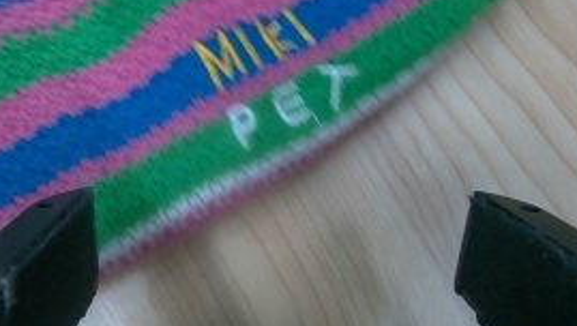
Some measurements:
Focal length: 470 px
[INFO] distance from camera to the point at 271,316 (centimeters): 12.5
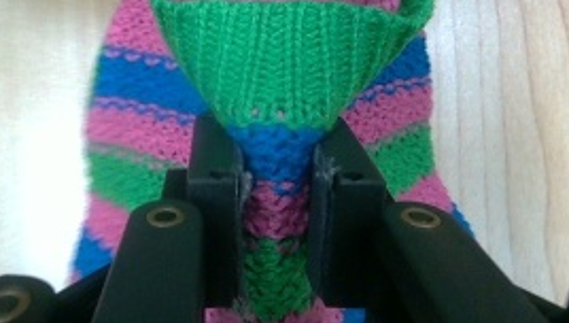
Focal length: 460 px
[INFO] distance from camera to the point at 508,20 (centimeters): 17.2
